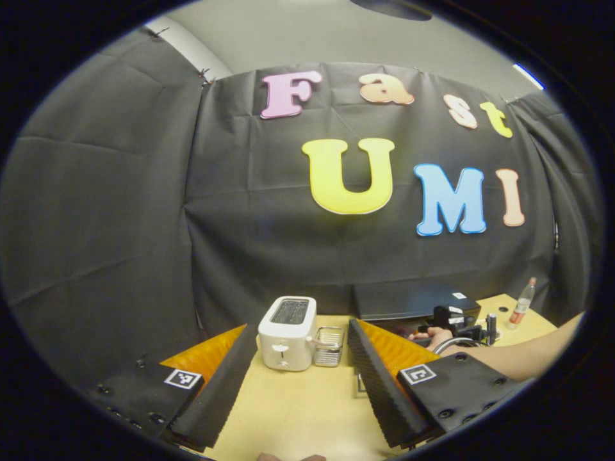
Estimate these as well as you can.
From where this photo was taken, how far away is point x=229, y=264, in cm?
79.1 cm.
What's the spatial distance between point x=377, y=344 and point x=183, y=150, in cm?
91.6 cm.
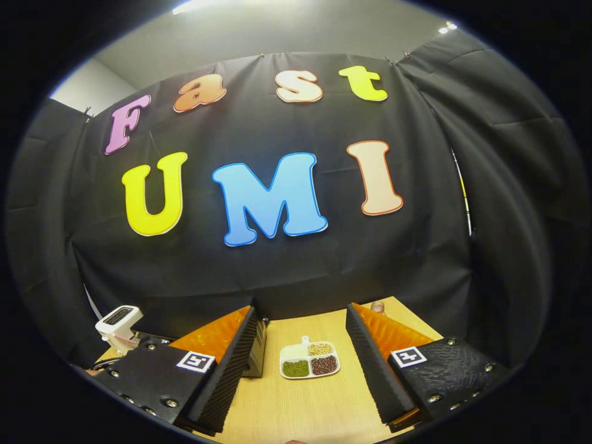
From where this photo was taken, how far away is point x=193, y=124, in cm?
53.4 cm.
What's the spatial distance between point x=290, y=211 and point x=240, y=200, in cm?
15.6 cm.
